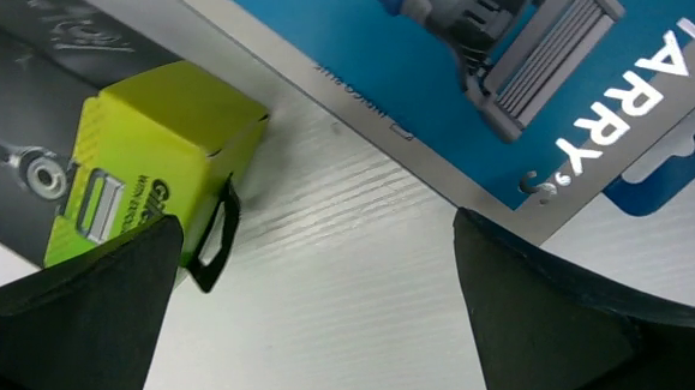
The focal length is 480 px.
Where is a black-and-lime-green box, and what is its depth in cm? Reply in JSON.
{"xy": [85, 133], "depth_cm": 16.9}
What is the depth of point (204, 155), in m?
0.16
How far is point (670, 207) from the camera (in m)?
0.18
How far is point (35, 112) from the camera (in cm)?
17.1
